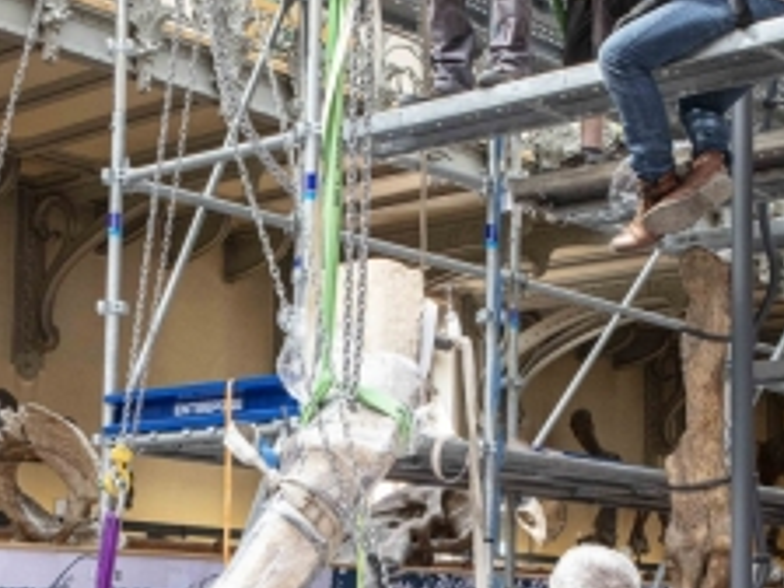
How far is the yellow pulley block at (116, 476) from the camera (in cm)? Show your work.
Opposite edges: (118, 442), (118, 508)
True size ≈ 17.9 cm
Size in the image = 508 - 442 = 66 px
Focal length ≈ 1720 px
Depth = focal length * true size / size in the image = 1720 * 17.9 / 66 = 466.5 cm
